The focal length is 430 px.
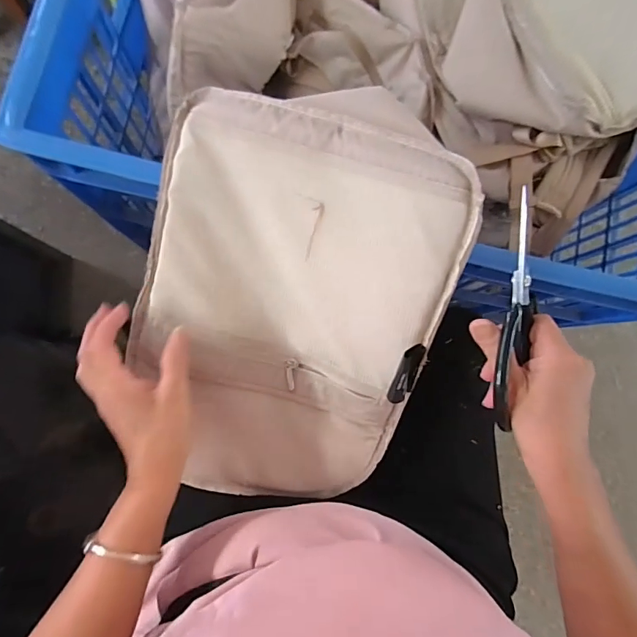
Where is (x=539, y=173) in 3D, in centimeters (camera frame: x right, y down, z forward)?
(28.2, -18.5, 55.0)

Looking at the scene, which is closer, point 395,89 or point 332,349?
point 332,349

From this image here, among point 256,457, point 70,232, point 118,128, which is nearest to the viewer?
point 256,457

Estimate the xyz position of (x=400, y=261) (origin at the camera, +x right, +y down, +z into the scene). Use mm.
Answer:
(69, -49, 366)

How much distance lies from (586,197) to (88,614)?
67.5 cm

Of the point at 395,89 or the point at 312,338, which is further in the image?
the point at 395,89

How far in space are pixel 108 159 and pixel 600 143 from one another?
2.005 feet

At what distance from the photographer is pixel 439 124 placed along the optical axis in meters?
0.559

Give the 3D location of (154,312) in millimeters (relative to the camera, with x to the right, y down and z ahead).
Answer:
(-159, -6, 426)

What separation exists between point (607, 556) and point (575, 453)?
7.5cm

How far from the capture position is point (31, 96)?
443 mm

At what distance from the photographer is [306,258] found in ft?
1.317

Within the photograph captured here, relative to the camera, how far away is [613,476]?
105.2 centimetres

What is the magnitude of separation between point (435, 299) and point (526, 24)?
1.269 ft

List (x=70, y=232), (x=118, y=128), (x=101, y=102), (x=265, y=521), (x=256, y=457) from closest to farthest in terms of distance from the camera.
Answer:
1. (x=265, y=521)
2. (x=256, y=457)
3. (x=101, y=102)
4. (x=118, y=128)
5. (x=70, y=232)

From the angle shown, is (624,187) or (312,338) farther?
(624,187)

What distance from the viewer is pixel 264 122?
1.258ft

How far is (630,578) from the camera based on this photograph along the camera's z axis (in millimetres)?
316

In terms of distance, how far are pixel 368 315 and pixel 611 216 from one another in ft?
1.784

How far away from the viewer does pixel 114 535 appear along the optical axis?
338 millimetres

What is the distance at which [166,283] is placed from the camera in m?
0.421

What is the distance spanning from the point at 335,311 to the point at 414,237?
0.330 feet

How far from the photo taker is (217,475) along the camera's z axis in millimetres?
443
